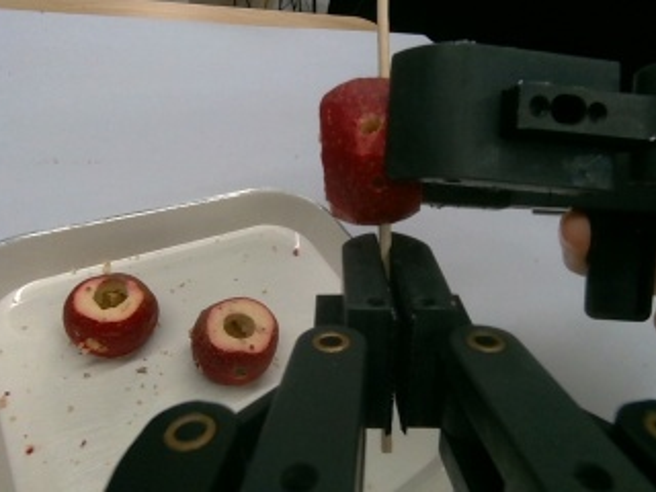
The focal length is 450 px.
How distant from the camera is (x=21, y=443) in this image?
0.128 meters

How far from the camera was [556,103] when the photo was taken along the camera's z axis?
71mm

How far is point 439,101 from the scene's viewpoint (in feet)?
0.235

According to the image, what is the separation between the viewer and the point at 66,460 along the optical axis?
5.06 inches

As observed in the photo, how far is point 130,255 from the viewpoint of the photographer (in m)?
0.185

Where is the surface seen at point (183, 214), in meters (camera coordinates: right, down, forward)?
(-0.062, -0.014, 0.193)

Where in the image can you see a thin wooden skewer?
(384, 33)

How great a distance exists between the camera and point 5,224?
0.184 meters

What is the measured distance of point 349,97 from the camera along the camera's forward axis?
7.3 centimetres

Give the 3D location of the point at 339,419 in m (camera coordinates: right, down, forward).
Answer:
(0.001, 0.021, 0.054)

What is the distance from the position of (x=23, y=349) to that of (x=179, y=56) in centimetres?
25.4

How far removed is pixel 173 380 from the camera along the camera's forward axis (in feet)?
0.503

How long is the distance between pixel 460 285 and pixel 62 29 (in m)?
0.317

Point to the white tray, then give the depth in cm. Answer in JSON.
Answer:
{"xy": [56, 247], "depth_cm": 16.7}

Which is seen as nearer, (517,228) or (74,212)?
(74,212)

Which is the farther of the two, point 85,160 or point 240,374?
point 85,160

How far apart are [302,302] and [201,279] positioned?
43 millimetres

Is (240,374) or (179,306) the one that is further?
(179,306)

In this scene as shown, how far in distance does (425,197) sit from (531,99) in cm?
2.6
